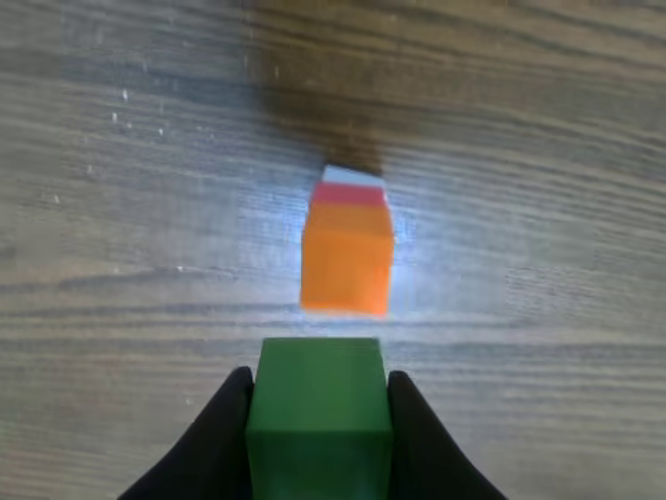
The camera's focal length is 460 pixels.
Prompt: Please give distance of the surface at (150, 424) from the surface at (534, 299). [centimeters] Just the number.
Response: 21.9

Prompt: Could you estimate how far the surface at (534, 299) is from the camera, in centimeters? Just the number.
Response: 21.4

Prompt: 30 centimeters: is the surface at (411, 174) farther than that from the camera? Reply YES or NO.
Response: NO.

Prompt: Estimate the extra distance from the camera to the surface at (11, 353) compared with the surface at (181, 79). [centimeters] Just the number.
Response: 5.9

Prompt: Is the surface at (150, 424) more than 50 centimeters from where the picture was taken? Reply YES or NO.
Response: NO.

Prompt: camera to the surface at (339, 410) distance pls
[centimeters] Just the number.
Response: 8.1

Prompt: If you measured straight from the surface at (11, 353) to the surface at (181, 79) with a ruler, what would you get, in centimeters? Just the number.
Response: 18.0

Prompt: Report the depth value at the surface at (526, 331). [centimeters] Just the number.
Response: 22.1

